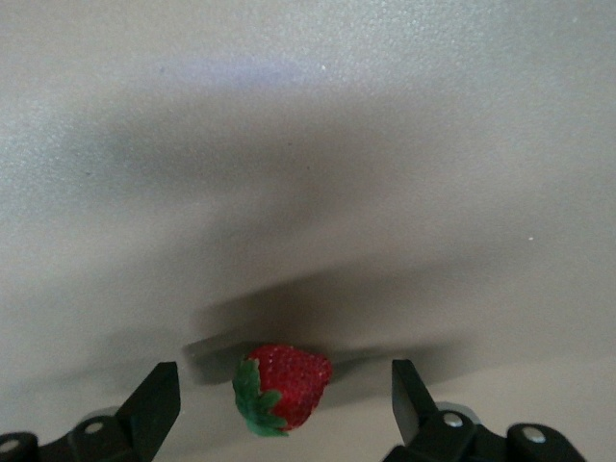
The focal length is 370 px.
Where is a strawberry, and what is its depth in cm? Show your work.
Position in the image: (281, 380)
Edge pixels: (262, 435), (292, 346)
Apparent size = √((292 - 262)² + (435 - 346)²) = 94 px
True size ≈ 3.2 cm
Depth = focal length · true size / apparent size = 370 · 3.2 / 94 = 12.6 cm
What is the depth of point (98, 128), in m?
0.12
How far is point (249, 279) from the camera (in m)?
0.14
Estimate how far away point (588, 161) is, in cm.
11.5
